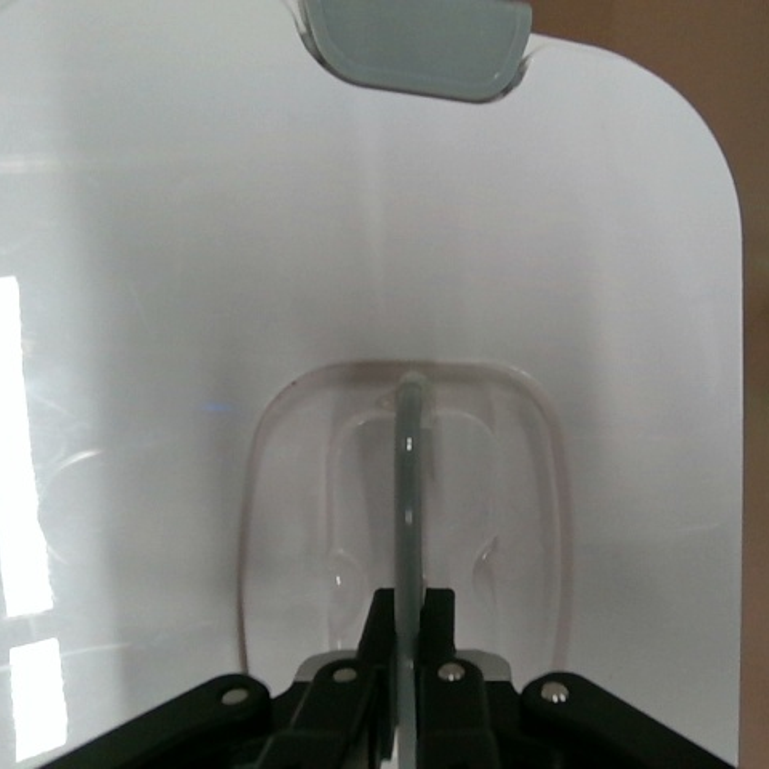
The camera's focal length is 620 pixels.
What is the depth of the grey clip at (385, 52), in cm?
18.3
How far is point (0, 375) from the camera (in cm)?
15.8
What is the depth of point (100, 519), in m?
0.168
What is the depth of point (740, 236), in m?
0.200
